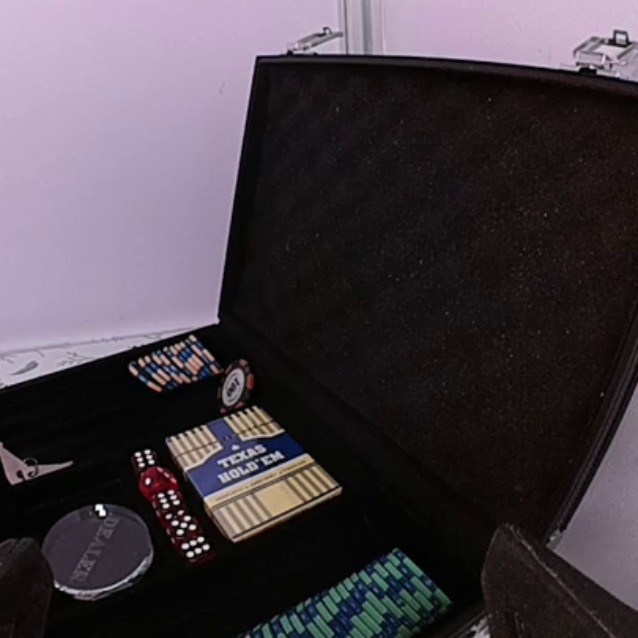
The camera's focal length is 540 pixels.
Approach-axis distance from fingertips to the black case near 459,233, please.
Along where the gripper points, the separation between its tips and the black case near 459,233 is 15.9 centimetres.
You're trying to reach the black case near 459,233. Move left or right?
With the gripper as reference, the black case near 459,233 sits to the right.
